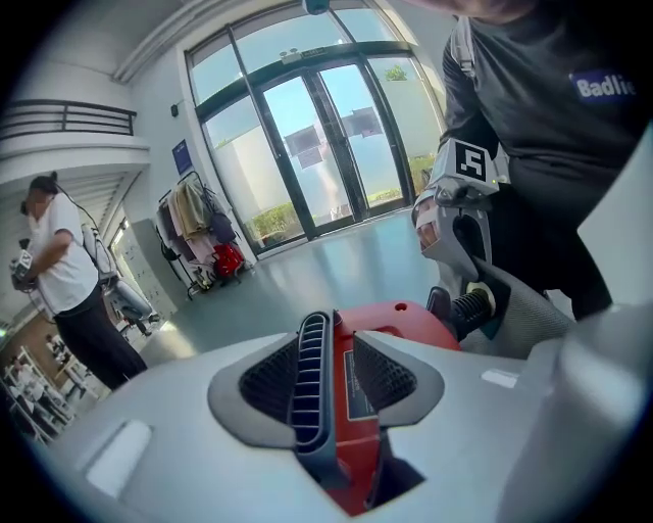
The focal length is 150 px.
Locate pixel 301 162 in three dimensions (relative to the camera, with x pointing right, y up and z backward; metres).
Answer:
(-0.335, 1.283, -1.848)

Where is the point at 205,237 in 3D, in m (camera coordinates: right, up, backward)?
(-1.483, 0.269, -1.605)

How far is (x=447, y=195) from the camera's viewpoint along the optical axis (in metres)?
0.177

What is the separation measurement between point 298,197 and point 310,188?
8.23 inches

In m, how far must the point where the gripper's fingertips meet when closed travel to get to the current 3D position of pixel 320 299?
0.957

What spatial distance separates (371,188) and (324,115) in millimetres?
1170

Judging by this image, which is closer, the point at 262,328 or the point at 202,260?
the point at 262,328

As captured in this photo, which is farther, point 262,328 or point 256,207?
point 256,207

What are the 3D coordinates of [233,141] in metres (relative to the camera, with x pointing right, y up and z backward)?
(-1.326, 1.675, -1.678)

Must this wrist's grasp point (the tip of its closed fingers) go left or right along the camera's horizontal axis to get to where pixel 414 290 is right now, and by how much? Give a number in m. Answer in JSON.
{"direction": "right", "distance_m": 0.508}

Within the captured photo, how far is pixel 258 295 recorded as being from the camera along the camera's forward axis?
133.9cm

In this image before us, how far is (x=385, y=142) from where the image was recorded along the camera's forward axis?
68.45 inches

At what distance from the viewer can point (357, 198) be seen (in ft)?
6.754

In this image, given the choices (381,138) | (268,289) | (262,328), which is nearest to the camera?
(262,328)

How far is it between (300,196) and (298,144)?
2.314 feet

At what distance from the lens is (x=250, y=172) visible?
6.161 feet

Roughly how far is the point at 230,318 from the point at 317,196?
178.0cm

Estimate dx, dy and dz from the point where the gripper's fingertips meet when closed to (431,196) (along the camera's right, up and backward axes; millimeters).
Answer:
(155, 152, -96)

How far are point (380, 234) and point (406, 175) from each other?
1.076m

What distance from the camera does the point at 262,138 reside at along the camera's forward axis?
1.695 m

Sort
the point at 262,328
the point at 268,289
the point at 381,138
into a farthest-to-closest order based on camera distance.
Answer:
the point at 381,138 > the point at 268,289 > the point at 262,328

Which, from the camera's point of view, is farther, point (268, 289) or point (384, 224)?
point (384, 224)

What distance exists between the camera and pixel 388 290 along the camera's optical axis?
0.908 meters

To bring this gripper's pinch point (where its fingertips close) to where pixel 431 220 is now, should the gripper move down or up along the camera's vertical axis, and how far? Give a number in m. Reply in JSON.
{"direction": "up", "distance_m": 0.112}

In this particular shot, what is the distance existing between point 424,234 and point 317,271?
3.980 feet

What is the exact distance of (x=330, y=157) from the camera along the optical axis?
1830 millimetres

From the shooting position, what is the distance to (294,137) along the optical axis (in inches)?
66.97
